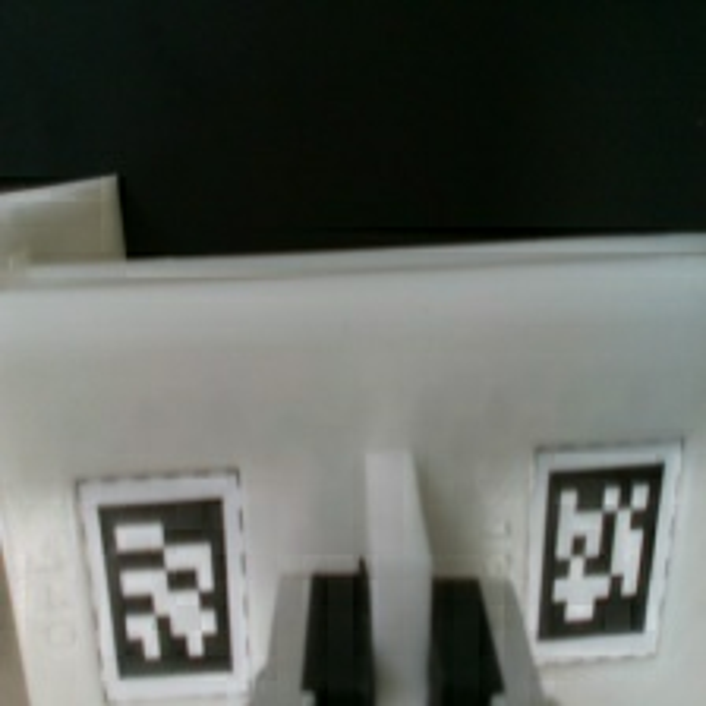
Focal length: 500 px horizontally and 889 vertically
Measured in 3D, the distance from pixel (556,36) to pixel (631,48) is 22 mm.
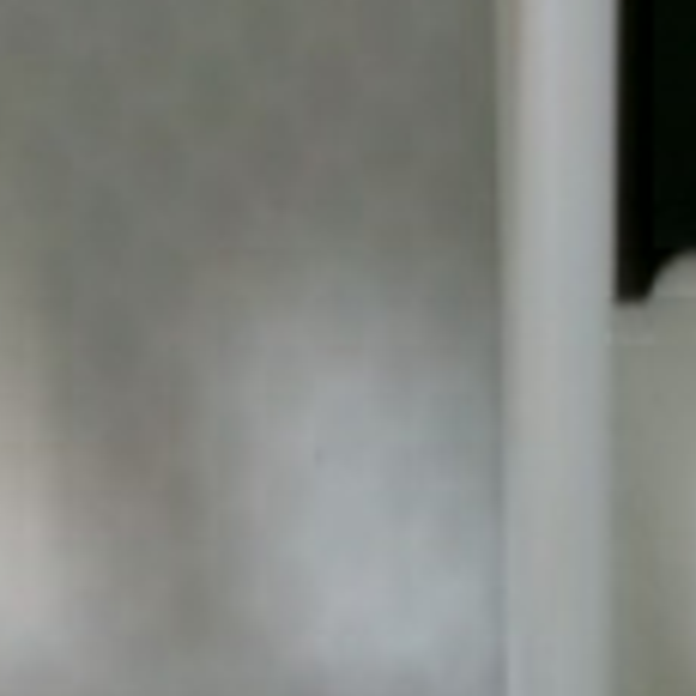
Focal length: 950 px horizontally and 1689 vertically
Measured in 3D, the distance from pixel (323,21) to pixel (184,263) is 20 mm.
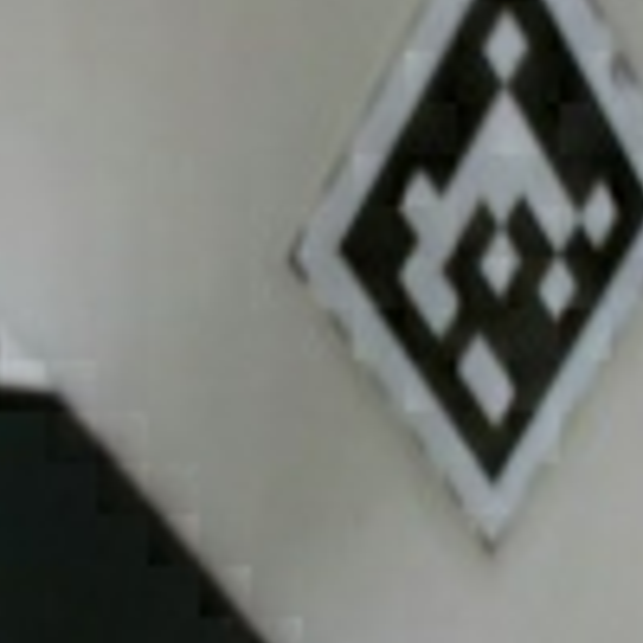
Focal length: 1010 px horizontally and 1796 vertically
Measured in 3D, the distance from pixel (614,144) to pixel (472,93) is 13 mm.
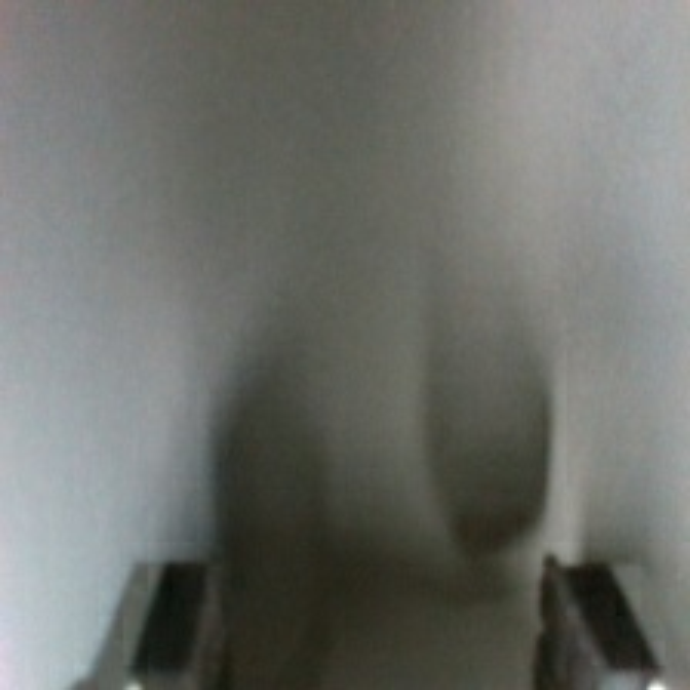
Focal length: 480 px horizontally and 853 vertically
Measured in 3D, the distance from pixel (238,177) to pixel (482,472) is 51 mm.
